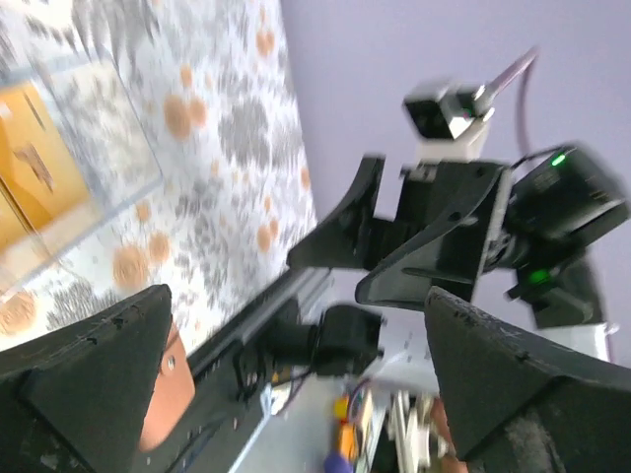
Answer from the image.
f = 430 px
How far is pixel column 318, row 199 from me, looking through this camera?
About 0.848 meters from the camera.
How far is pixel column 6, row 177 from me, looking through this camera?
About 0.258 meters from the camera.
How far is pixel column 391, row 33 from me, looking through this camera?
About 0.729 meters from the camera.
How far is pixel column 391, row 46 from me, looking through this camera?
About 0.735 meters from the camera.
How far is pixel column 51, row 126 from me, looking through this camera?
About 0.294 meters from the camera.
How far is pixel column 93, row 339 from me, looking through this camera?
About 0.092 meters from the camera.
